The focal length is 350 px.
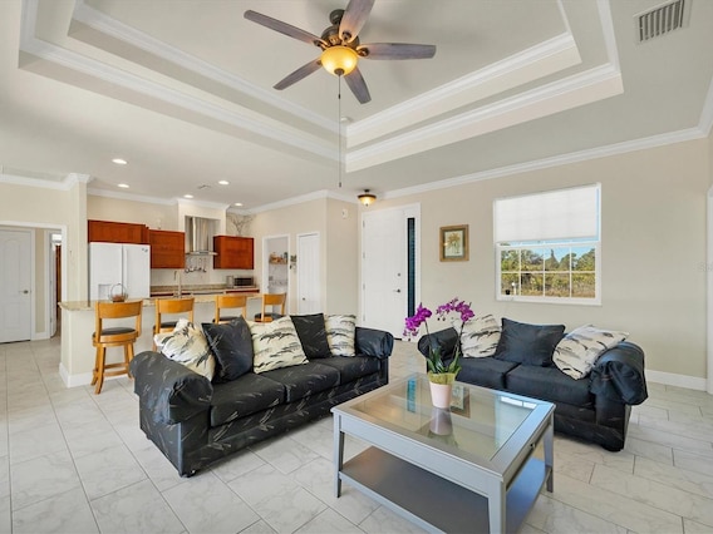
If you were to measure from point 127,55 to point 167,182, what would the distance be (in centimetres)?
305

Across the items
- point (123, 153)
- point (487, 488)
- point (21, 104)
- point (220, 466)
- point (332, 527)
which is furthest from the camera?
point (123, 153)

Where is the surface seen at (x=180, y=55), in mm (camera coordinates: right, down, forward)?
(-1483, -1771, 2828)

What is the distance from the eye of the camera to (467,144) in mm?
3944

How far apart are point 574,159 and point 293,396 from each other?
433cm

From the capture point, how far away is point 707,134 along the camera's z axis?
3676 millimetres

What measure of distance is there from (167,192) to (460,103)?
520 cm

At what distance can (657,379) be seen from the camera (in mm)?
3971

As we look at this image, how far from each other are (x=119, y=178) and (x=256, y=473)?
5.05 m

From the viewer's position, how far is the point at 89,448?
238cm

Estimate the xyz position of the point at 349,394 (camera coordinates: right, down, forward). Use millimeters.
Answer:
(-70, 1125, 3059)

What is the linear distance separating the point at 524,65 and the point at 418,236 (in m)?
3.07

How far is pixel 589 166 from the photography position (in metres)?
4.33

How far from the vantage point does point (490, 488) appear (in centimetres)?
141

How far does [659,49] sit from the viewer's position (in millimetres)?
2443

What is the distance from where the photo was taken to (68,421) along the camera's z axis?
2.79 meters

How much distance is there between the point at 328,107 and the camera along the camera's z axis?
12.4 ft

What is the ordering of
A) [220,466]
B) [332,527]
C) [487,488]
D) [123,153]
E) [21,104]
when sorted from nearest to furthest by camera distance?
[487,488] → [332,527] → [220,466] → [21,104] → [123,153]

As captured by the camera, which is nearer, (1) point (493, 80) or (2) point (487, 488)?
(2) point (487, 488)

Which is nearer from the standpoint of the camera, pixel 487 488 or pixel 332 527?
pixel 487 488

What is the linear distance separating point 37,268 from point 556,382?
8333 mm

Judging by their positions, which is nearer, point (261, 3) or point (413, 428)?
point (413, 428)

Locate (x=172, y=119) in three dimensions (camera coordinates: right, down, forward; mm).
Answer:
(-1747, -1396, 3191)
